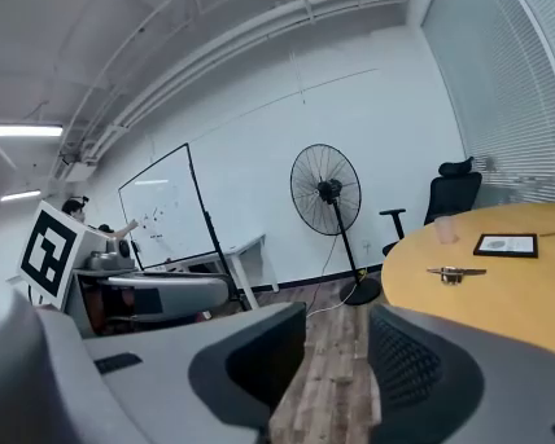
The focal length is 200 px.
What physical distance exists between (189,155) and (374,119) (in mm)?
1671

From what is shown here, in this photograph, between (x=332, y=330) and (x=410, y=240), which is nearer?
(x=410, y=240)

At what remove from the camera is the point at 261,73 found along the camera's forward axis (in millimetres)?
1958

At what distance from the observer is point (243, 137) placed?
7.190 ft

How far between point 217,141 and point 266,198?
954 mm

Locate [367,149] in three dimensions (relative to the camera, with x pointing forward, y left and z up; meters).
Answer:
(1.656, -0.839, 0.707)

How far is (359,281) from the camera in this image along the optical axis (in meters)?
1.785

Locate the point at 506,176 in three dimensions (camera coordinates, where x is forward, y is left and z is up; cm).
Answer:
(68.6, -145.1, 28.5)

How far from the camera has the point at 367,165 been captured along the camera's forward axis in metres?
1.686

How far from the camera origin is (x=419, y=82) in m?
1.256

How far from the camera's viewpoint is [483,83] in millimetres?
613

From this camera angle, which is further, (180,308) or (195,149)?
(195,149)

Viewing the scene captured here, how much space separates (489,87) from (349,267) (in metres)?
2.036

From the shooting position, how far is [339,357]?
3.555 ft

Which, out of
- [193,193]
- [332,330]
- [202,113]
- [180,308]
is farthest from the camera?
[202,113]

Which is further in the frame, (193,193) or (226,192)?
(226,192)

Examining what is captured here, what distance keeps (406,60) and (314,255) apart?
2.325 m

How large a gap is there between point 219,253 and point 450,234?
59.98 inches

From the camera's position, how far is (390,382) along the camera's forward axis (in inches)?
2.73

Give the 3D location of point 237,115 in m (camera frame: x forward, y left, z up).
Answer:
(2.168, 0.512, 1.219)

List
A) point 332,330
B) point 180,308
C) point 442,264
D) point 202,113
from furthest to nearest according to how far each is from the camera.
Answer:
point 202,113 → point 332,330 → point 442,264 → point 180,308

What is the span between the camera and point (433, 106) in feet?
4.051

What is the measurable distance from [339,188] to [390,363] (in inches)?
62.96
